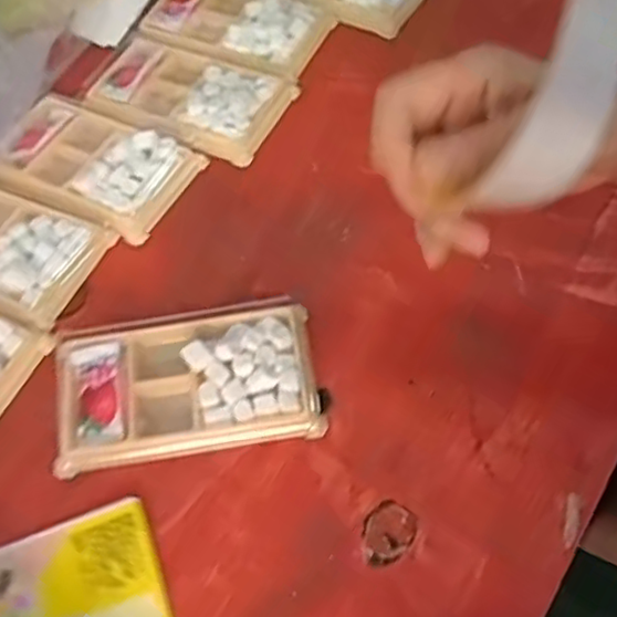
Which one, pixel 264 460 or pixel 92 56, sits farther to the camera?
pixel 92 56

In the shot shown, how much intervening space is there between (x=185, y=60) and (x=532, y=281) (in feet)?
0.955

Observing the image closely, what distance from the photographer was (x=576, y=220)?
43.7 centimetres

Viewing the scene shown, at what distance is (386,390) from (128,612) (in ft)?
0.547

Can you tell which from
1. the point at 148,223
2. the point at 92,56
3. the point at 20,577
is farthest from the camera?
the point at 92,56

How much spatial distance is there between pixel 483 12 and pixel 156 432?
434 mm

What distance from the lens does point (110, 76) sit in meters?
0.518

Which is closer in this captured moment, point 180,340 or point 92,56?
point 180,340

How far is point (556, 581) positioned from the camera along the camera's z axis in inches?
13.03

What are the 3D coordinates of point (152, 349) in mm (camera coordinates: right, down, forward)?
(-86, 23, 395)

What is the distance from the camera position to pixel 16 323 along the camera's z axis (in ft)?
1.351

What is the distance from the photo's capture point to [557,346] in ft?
1.280

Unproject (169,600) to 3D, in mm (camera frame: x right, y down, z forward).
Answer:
(-64, 136, 330)

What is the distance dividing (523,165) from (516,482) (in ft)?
0.545

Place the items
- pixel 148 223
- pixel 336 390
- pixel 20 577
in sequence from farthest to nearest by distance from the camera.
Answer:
pixel 148 223
pixel 336 390
pixel 20 577

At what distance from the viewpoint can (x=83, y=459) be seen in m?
0.364

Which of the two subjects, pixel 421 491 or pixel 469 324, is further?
pixel 469 324

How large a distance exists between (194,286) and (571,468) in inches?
9.09

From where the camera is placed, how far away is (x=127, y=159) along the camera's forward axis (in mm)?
468

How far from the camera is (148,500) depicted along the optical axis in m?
0.353

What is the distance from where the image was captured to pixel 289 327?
1.295 ft

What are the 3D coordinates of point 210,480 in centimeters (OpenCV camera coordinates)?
(-4.9, 8.6, 36.0)

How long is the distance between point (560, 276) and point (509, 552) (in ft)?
0.533
